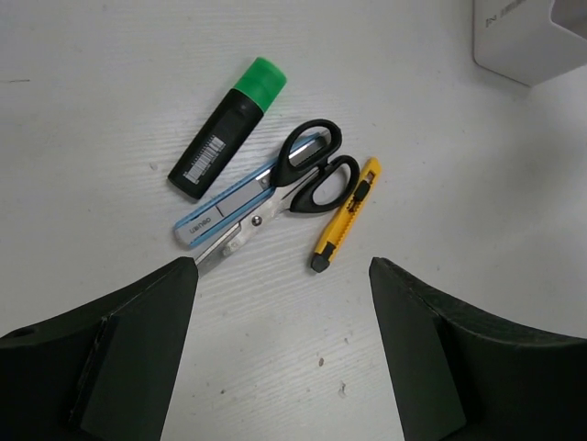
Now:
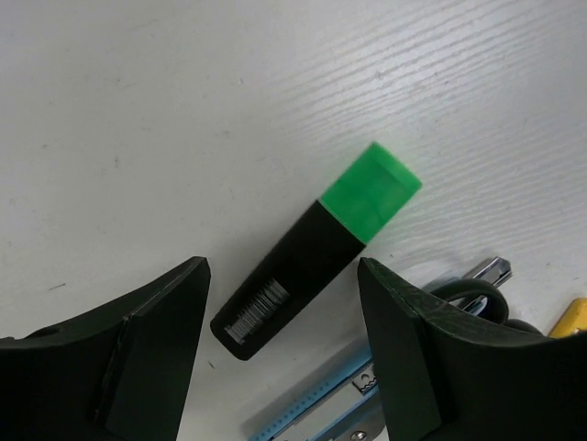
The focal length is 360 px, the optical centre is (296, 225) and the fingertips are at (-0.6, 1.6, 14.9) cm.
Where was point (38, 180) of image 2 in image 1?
out of view
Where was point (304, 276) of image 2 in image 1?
[233, 132]
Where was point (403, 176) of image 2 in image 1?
[278, 73]
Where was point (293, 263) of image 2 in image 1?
[225, 125]
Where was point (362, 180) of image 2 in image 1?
[257, 76]
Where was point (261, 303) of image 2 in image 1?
[208, 152]
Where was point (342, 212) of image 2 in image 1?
[250, 93]
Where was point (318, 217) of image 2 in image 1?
[237, 96]
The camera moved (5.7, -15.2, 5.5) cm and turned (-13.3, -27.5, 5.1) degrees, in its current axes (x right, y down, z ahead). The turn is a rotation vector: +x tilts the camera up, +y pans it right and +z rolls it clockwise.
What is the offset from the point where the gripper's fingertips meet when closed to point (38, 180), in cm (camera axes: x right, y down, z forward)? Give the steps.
Same point in image 1: out of view, so can't triangulate
Depth by eye ≈ 16.3 cm
Right of the camera = (x - centre x) · depth / focal length = (38 - 296) · 16.3 / 360 = -11.7 cm
Down from the camera = (y - centre y) · depth / focal length = (180 - 225) · 16.3 / 360 = -2.0 cm
From the fingertips = (right, down, depth) - fingertips = (-11.7, -2.0, 16.3) - (-0.6, 1.6, 14.9) = (-11.1, -3.6, 1.4) cm
Between the fingers? no
